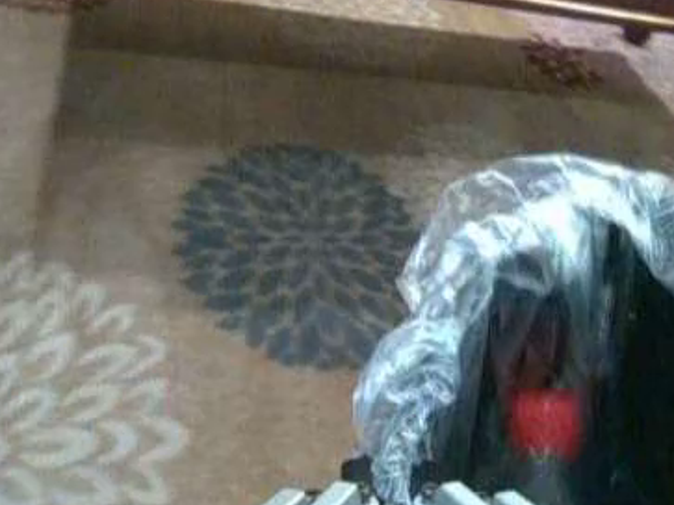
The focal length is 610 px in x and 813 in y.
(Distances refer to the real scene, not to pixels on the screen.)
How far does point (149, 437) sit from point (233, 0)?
2.750ft

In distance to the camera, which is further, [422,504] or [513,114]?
[513,114]

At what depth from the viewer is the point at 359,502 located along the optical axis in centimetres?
15.8

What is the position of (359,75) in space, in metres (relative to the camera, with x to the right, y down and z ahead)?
(0.045, -0.263, 1.190)

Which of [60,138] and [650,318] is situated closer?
[650,318]

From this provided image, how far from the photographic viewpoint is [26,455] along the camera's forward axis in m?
0.59

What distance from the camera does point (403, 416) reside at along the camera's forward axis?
0.570 ft

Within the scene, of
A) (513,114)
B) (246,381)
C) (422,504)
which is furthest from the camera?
(513,114)

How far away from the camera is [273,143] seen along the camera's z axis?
3.248ft

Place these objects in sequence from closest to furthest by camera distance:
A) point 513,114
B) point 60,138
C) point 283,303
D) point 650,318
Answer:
1. point 650,318
2. point 283,303
3. point 60,138
4. point 513,114

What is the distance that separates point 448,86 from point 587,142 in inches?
11.84

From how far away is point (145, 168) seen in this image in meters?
0.89

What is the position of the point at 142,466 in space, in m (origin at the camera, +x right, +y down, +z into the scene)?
(-0.194, 0.160, 0.604)

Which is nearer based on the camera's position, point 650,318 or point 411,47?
point 650,318

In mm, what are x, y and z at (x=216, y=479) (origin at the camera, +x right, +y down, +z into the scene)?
(-122, 173, 612)

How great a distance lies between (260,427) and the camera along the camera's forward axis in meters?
0.66

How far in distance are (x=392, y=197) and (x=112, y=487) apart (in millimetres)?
545

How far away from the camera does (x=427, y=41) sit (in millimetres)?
1347

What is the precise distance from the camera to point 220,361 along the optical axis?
0.70 meters

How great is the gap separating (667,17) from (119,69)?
83.0 centimetres

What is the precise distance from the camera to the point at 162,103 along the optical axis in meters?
0.99

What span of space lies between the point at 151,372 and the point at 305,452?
18.5 cm

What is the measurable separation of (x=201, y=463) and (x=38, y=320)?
234 mm
